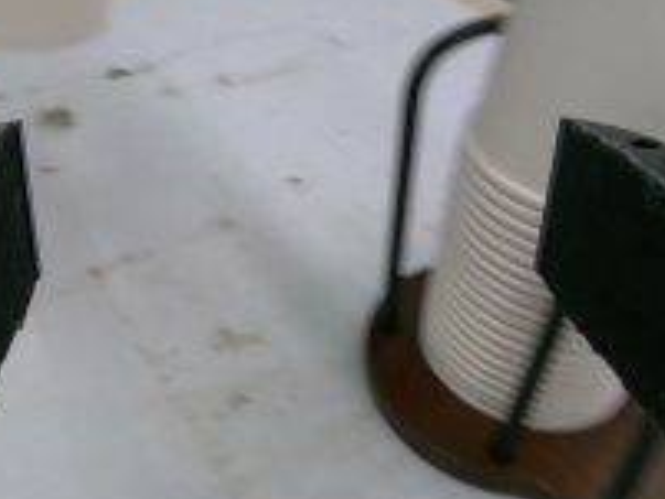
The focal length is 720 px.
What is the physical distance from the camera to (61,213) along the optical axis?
1.150ft

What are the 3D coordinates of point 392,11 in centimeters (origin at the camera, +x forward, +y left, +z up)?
(56.5, -4.5, 18.7)

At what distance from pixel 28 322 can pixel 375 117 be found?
24.1 centimetres

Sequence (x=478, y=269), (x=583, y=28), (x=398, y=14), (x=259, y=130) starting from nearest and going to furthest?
(x=583, y=28)
(x=478, y=269)
(x=259, y=130)
(x=398, y=14)

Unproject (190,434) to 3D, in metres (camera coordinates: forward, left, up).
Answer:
(0.262, 0.052, -0.067)

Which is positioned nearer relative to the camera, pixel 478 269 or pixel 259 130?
pixel 478 269

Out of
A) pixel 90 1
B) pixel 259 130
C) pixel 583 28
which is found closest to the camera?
pixel 583 28

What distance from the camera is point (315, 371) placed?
0.949ft

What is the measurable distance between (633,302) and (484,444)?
6.73 inches

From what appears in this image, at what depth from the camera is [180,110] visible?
1.415 feet

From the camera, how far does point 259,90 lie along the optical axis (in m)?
0.456

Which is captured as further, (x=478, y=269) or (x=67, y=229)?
(x=67, y=229)

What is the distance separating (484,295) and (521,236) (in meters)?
0.029

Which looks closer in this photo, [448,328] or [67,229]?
[448,328]

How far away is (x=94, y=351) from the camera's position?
286 mm

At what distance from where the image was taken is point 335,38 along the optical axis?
52.2 centimetres

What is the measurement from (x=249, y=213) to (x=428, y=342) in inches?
4.90

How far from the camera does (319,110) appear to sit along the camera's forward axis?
0.441 metres

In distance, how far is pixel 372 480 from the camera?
0.838 feet

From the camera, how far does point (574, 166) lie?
11.0cm

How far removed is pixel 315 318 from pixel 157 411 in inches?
3.10

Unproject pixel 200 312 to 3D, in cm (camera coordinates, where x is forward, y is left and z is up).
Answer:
(30.7, 5.7, -2.7)

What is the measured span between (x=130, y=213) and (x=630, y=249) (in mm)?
293
